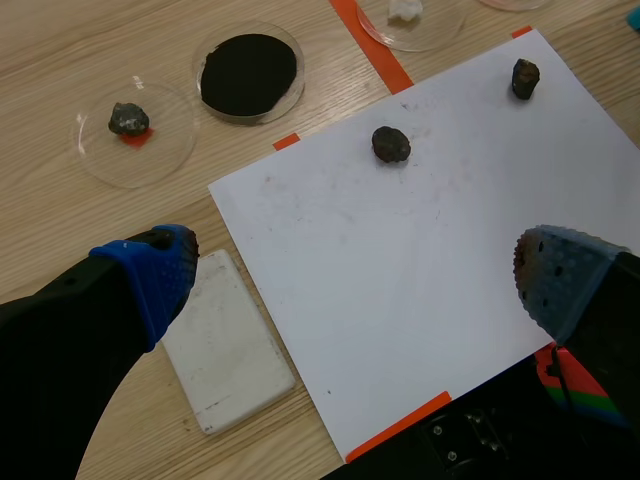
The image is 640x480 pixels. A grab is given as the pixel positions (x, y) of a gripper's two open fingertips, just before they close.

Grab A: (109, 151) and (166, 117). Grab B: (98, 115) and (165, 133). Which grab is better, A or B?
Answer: B

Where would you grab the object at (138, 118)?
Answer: [[102, 143], [157, 105]]

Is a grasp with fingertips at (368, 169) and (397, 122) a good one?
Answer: Yes

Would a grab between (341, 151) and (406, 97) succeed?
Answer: No

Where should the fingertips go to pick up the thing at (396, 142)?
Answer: [[368, 166], [410, 131]]

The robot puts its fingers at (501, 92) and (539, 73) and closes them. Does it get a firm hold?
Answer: Yes

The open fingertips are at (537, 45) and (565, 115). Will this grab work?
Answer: No

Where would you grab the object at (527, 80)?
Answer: [[497, 85], [544, 81]]

